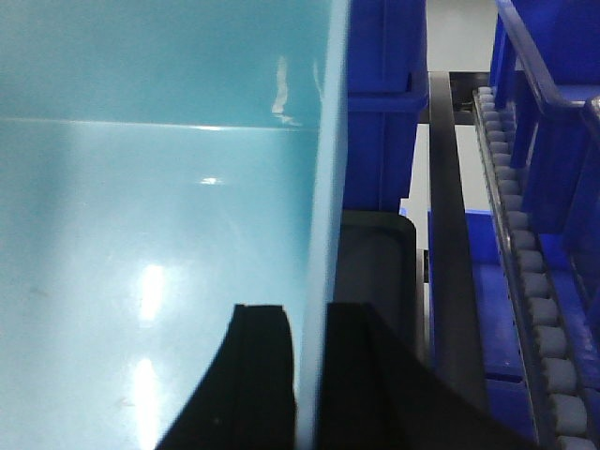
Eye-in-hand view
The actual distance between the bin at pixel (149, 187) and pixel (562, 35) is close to 78 cm.
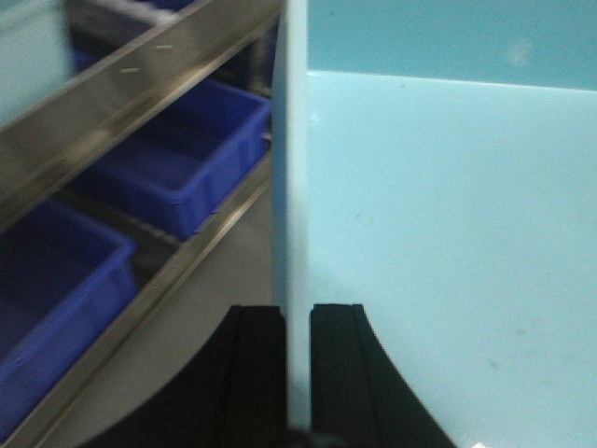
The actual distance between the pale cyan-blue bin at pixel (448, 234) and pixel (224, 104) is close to 104 cm.
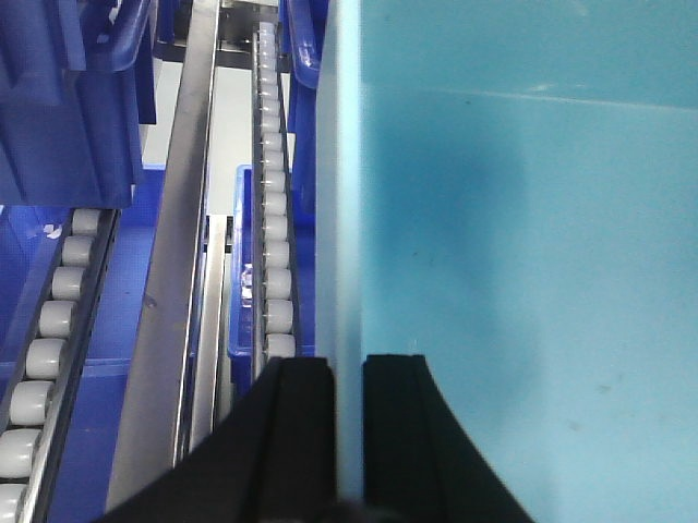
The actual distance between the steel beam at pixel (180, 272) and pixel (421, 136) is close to 28 cm.
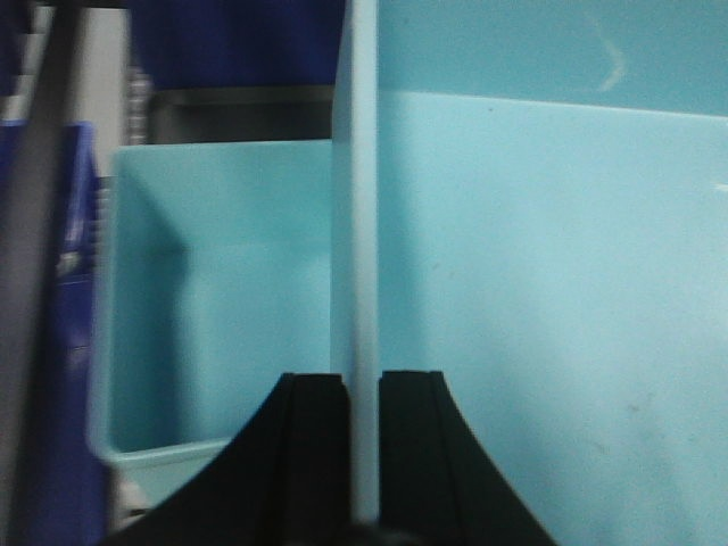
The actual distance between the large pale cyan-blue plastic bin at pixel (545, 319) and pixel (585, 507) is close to 7 cm.
